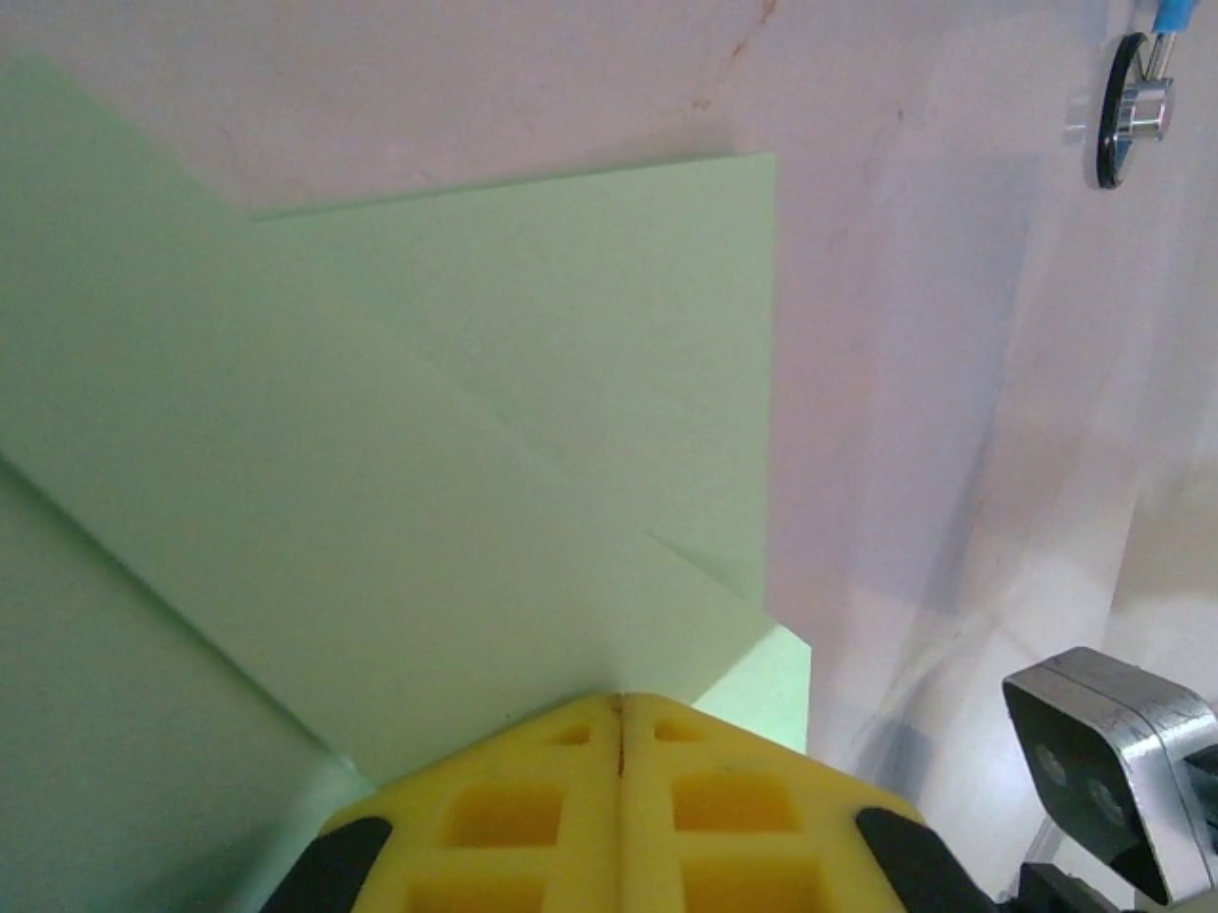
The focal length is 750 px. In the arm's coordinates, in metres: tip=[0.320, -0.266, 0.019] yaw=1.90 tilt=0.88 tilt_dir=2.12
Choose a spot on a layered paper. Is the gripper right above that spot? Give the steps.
Layered paper: pixel (476, 436)
Going straight down, the gripper lands at: (596, 720)
Offset right in the image: about -0.016 m
Offset up in the image: about 0.042 m
Image right, in the arm's axes = (cos(yaw), sin(yaw)) = (cos(1.90), sin(1.90)) = (-0.323, 0.946)
Image up, in the arm's axes = (-sin(yaw), cos(yaw)) = (-0.946, -0.323)
Move = offset right * image right + offset up * image up = -0.016 * (-0.323, 0.946) + 0.042 * (-0.946, -0.323) = (-0.035, -0.029) m
New position = tip + move = (0.320, -0.266) + (-0.035, -0.029) = (0.285, -0.295) m
Length of the move = sqrt((-0.035)^2 + (-0.029)^2) = 0.045 m
Lined up (within 0.02 m)? 0.045 >= 0.02, so no
